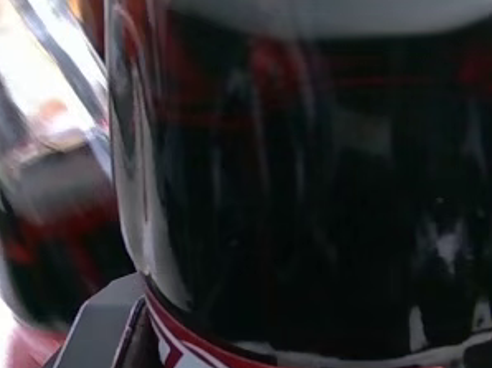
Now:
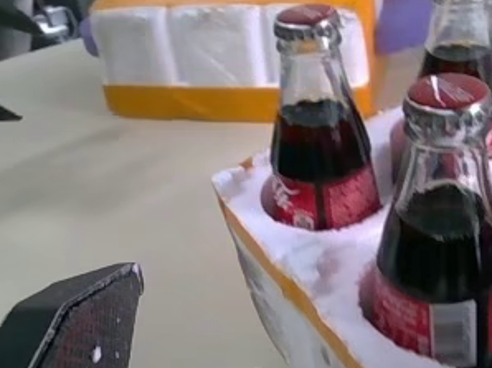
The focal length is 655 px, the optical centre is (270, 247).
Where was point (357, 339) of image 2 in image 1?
out of view
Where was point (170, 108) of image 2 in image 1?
out of view
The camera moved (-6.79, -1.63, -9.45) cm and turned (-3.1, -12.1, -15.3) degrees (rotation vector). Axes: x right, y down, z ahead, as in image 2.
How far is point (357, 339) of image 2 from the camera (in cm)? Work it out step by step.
Match in image 1: out of view, so can't triangulate
Estimated depth ≈ 24.5 cm
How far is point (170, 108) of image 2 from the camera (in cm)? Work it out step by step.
Match in image 1: out of view, so can't triangulate
Estimated depth ≈ 59.7 cm
